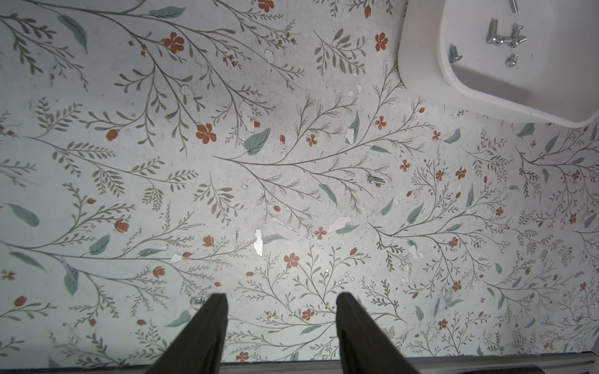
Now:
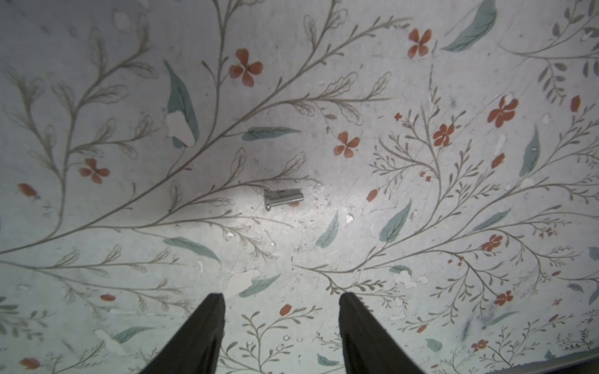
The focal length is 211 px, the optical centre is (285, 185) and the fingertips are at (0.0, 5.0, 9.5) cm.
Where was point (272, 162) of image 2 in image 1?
[376, 162]
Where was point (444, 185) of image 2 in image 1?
[437, 199]
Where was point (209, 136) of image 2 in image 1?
[358, 142]
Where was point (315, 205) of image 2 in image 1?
[386, 189]
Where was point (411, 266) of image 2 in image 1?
[417, 243]
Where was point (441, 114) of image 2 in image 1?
[440, 165]
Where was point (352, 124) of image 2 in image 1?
[408, 157]
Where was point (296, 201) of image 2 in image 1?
[380, 184]
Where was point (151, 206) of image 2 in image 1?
[323, 164]
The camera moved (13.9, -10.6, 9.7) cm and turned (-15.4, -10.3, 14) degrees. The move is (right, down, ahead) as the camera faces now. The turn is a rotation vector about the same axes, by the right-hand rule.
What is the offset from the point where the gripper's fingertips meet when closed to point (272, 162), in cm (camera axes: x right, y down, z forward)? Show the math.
In image 1: (376, 162)
Lens distortion: small
With the camera's turn undone = (376, 162) rotated by (15.4, 10.3, -14) degrees = (418, 64)
Parallax in x = 418 - 272 = 146 px
Pixels from centre = 418 - 285 = 133 px
Depth = (focal length · move right - pixels from centre · move ahead) / parallax = (211 · 13.9 - 133 · 9.7) / 146 = (2932.9 - 1290.1) / 146 = 1642.8 / 146 = 11.3 cm
Right of the camera = (x - centre x) · depth / focal length = (272 - 285) · 11.3 / 211 = -0.7 cm
Down from the camera = (y - centre y) · depth / focal length = (162 - 185) · 11.3 / 211 = -1.2 cm
Offset = (right, down, depth) - fingertips = (-0.7, -1.2, 11.3) - (0.0, 5.0, 9.5) = (-0.7, -6.2, 1.8) cm
Is that point where the fingertips would close? no
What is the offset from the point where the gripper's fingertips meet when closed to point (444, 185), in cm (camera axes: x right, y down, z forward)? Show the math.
In image 1: (437, 199)
Lens distortion: small
With the camera's turn undone = (437, 199) rotated by (15.4, 10.3, -14) degrees = (504, 88)
Parallax in y = 88 - 185 = -97 px
Pixels from centre = 88 - 185 = -97 px
Depth = (focal length · move down - pixels from centre · move ahead) / parallax = (211 · (-10.6) - (-97) · 9.7) / (-97) = (-2236.6 - (-940.9)) / (-97) = -1295.7 / (-97) = 13.4 cm
Right of the camera = (x - centre x) · depth / focal length = (444 - 285) · 13.4 / 211 = 10.1 cm
Down from the camera = (y - centre y) · depth / focal length = (185 - 185) · 13.4 / 211 = 0.0 cm
Offset = (right, down, depth) - fingertips = (10.1, 0.0, 13.4) - (0.0, 5.0, 9.5) = (10.1, -5.0, 3.9) cm
Is that point where the fingertips would close? no
